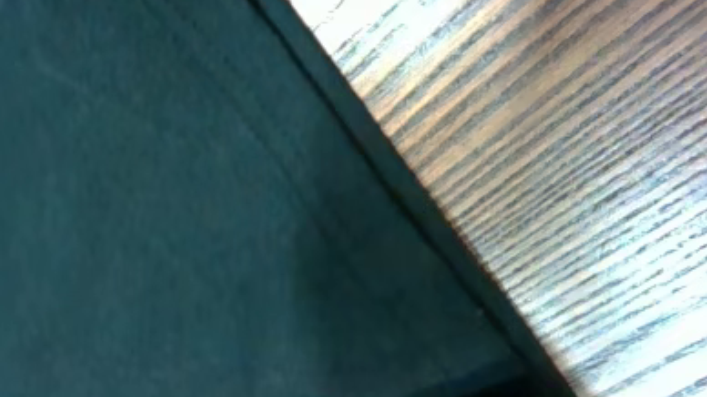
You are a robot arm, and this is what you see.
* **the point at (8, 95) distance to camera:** 14.6 cm
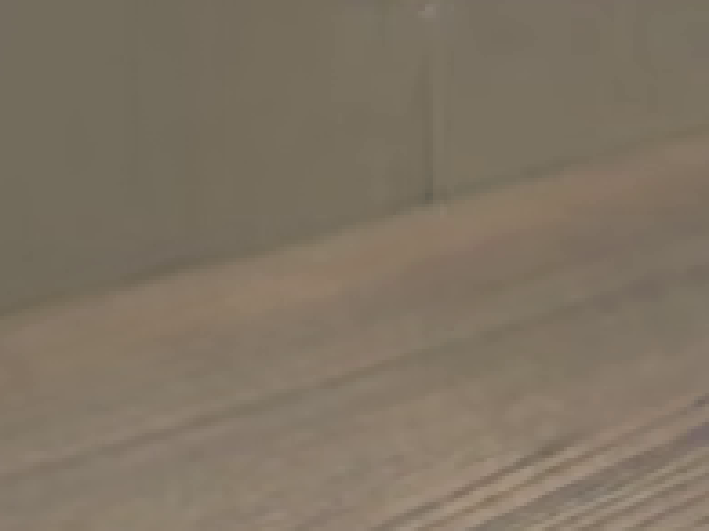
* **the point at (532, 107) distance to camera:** 72.6 cm
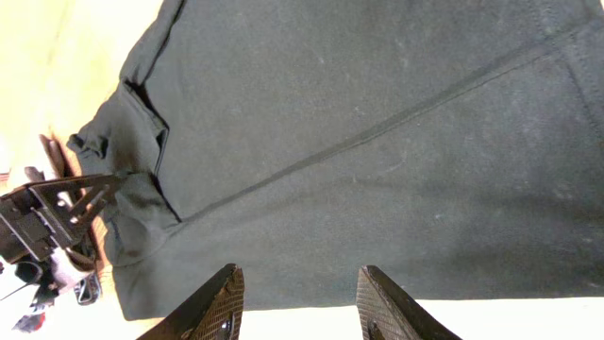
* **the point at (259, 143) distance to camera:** 28.4 cm
